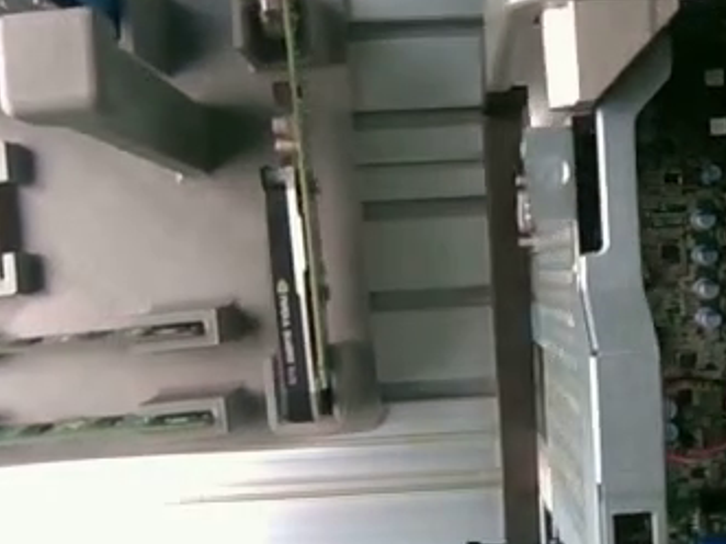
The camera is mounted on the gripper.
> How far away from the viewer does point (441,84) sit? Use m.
0.382 metres
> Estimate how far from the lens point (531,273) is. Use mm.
346 millimetres
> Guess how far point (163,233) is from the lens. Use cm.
38.2 centimetres
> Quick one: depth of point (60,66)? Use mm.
244 millimetres
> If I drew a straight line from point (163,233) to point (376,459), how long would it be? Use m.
0.133 metres
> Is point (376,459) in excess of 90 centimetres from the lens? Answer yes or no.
no
